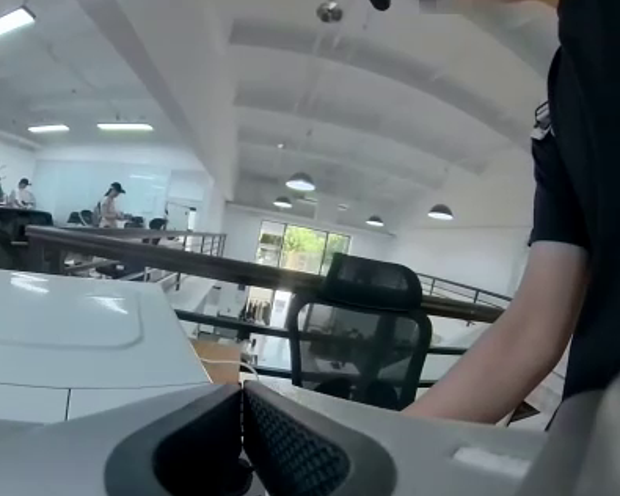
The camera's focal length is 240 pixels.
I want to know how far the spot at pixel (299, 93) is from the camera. 11.6 ft
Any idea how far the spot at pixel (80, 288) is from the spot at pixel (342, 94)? 13.8 ft
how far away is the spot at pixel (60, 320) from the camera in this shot 0.4 ft
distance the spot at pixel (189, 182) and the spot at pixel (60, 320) 16.5 ft
